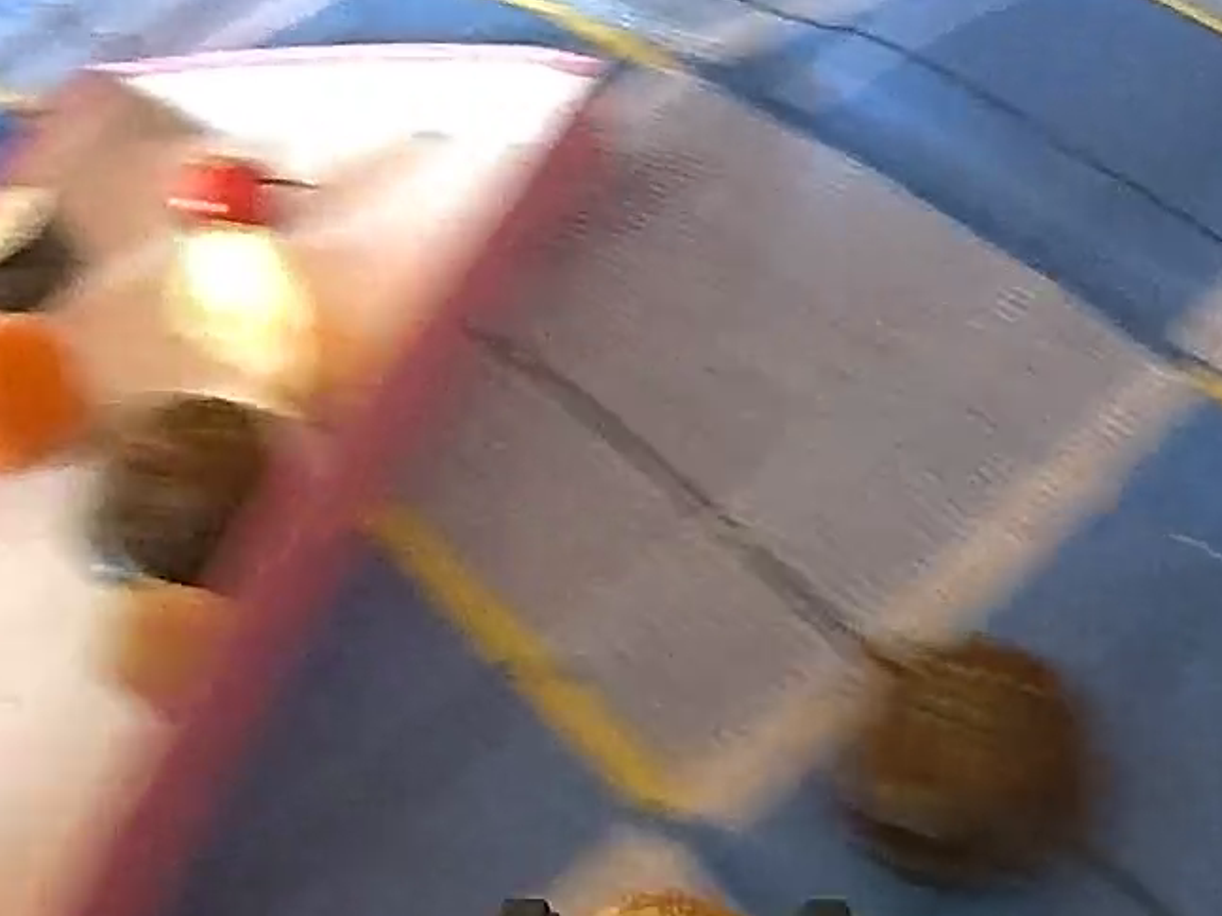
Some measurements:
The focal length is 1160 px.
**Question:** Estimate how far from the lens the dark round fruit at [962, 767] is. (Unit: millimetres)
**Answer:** 177

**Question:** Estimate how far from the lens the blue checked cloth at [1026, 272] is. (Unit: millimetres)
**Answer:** 265

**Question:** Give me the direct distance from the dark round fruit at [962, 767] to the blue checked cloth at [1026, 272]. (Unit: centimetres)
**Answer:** 14.5

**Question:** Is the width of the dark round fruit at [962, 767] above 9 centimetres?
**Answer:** No

